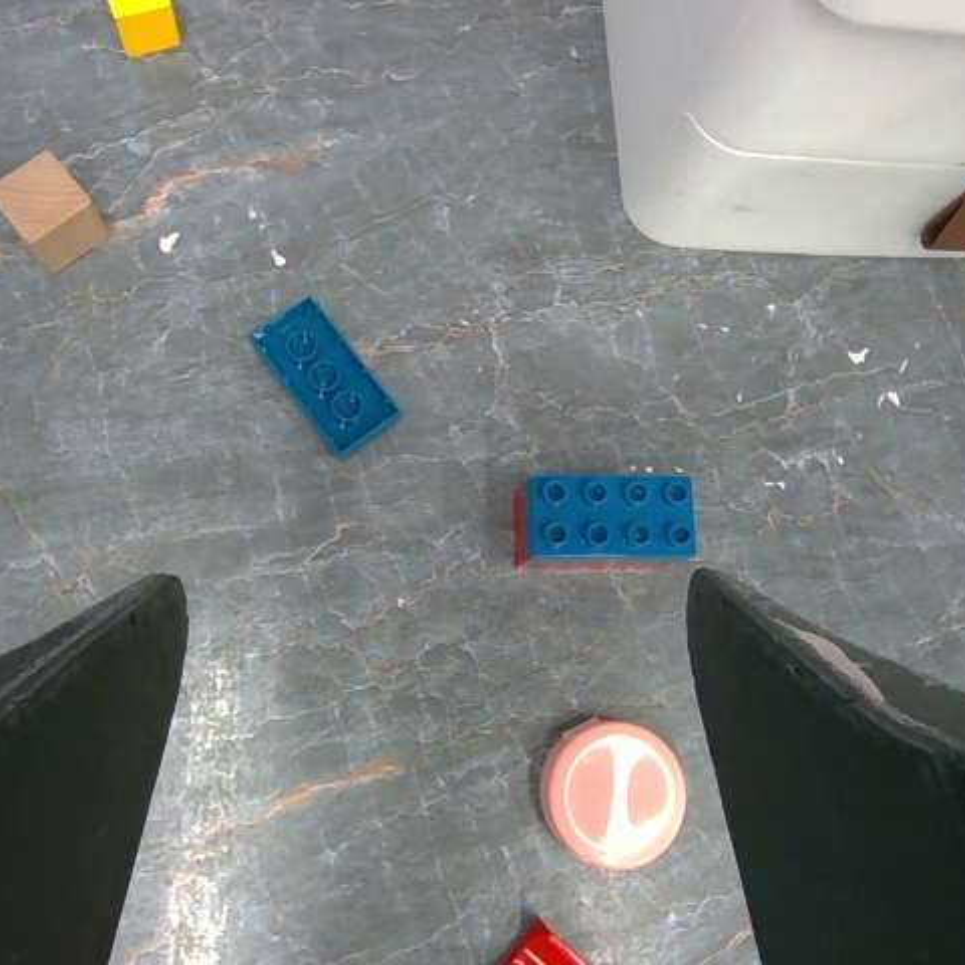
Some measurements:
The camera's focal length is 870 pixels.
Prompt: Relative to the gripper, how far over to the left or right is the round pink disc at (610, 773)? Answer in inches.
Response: right by 2.6 in

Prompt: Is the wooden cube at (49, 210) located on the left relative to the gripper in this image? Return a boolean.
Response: true

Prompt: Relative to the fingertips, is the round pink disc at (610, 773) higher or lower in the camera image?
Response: lower

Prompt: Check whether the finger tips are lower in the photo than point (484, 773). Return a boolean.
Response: false

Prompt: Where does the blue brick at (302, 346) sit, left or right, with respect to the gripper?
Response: left

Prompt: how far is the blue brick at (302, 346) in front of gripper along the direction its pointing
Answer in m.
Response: 0.194 m

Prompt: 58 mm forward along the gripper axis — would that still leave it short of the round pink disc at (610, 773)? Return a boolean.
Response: false

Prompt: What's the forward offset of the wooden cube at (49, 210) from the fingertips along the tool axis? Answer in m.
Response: 0.221 m

